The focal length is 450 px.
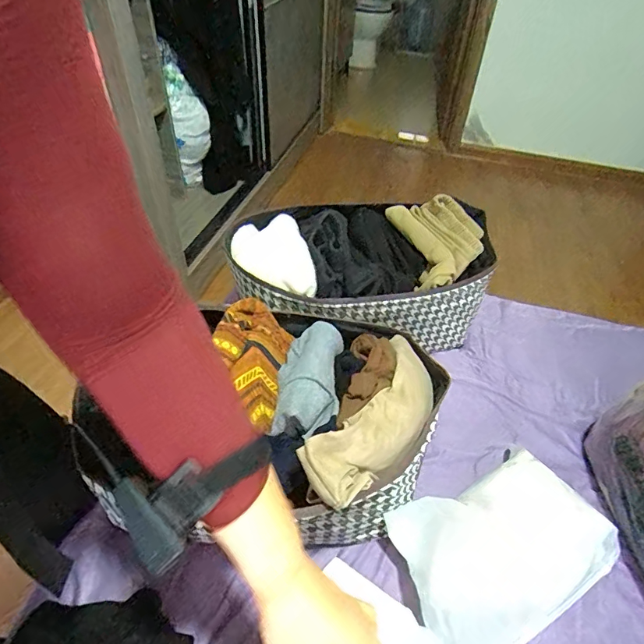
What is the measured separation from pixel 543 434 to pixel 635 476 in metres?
0.166

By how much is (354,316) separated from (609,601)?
553 mm

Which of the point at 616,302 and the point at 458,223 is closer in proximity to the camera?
the point at 458,223

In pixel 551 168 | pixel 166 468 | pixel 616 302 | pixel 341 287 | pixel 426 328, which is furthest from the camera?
pixel 551 168

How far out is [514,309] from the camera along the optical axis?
1.017 m

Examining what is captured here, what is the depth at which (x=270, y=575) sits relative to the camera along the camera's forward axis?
12.63 inches

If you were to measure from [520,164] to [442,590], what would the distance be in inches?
95.99

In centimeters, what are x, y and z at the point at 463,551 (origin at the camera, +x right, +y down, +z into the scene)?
(18.7, 30.4, 57.1)

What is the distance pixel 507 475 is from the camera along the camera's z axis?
0.649 meters

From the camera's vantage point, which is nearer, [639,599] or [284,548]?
[284,548]

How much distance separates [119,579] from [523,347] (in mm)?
823

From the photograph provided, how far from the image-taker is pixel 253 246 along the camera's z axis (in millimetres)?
869

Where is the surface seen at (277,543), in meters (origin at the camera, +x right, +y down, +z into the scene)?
(-0.033, 0.164, 0.327)

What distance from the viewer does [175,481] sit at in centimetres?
30.5

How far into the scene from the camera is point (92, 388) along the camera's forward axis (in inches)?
11.92

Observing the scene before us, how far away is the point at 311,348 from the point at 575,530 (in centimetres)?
44.5

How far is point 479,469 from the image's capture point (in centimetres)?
72.2

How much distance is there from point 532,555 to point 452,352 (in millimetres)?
423

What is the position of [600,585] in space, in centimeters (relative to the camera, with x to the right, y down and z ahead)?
(39.2, 37.1, 59.3)

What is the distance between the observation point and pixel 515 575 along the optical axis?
21.70 inches

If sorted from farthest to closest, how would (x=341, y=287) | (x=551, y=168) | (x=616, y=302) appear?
(x=551, y=168) > (x=616, y=302) > (x=341, y=287)

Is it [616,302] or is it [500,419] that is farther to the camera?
[616,302]

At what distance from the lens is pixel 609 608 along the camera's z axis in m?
0.578
